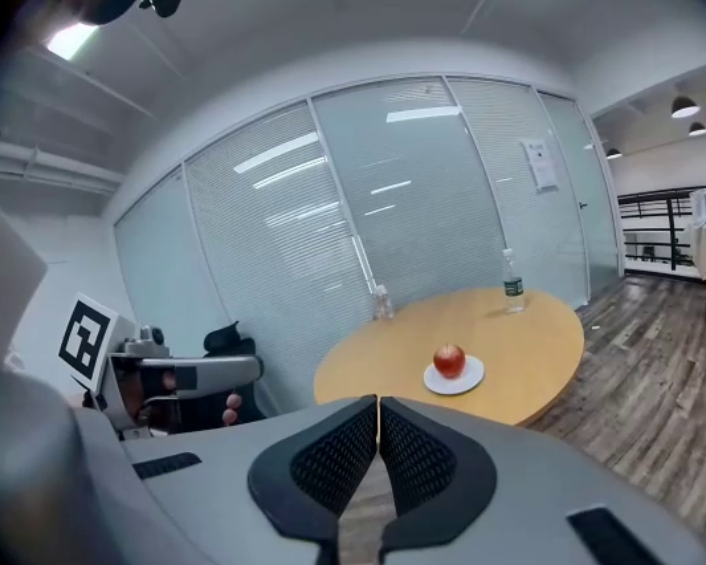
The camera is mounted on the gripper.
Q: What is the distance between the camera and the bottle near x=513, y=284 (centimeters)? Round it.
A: Approximately 55 centimeters.
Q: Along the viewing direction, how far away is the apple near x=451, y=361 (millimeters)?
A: 399 millimeters from the camera.
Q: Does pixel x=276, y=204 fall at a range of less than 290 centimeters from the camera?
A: Yep
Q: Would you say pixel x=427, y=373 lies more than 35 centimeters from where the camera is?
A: Yep
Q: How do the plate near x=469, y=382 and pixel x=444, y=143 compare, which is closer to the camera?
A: That would be the plate near x=469, y=382.
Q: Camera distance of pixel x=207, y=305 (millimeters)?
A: About 1345 millimeters.
